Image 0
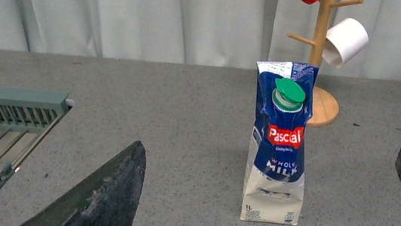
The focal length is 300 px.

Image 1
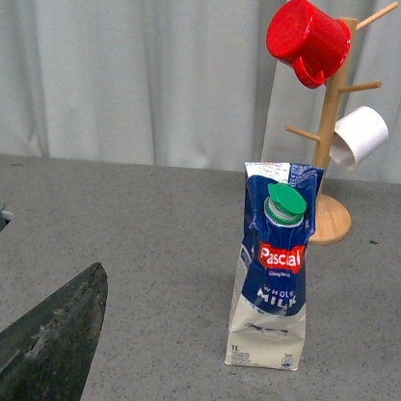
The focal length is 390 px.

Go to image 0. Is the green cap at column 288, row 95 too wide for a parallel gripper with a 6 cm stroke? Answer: nope
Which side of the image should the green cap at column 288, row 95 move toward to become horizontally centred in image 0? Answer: left
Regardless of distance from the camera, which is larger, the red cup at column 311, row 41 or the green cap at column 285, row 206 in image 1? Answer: the red cup
